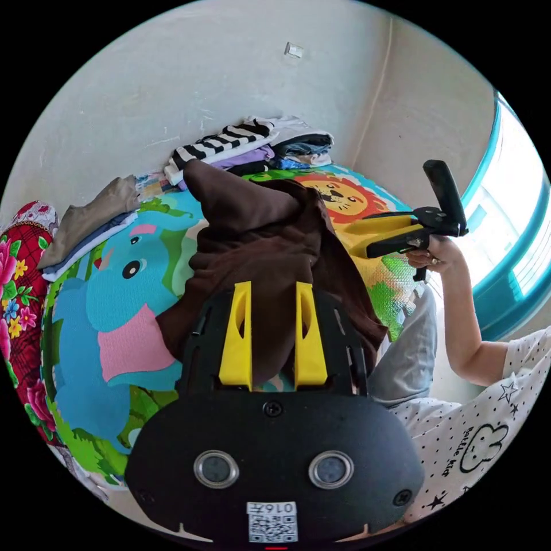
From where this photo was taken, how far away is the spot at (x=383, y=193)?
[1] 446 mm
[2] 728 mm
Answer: [2]
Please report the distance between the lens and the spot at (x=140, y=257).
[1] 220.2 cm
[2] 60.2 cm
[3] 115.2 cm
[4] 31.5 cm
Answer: [4]
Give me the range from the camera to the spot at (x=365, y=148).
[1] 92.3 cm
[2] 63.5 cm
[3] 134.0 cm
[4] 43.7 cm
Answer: [3]
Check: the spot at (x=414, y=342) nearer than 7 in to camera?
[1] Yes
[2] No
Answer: [2]
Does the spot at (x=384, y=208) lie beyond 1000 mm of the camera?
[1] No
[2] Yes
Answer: [1]
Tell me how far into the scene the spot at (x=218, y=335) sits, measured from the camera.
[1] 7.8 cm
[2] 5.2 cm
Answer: [1]
